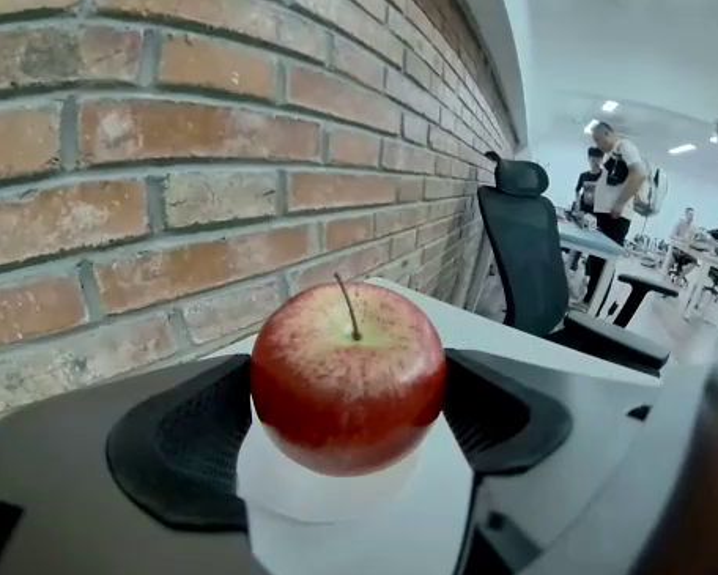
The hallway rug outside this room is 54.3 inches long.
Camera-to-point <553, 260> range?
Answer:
about 0.776 m
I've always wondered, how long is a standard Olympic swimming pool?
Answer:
A standard Olympic swimming pool is 50 metres long.
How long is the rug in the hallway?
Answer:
The hallway rug is 54.3 inches long.
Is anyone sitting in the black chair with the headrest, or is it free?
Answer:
It's free
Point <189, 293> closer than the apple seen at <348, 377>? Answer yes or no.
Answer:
no
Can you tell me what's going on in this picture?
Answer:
A red apple sits between two black gripper fingers beside a brick wall, with an empty office chair and a few people in a bright room behind it.
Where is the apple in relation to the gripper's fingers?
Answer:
Between them
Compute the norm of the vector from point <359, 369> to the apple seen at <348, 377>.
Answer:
about 0.004 m
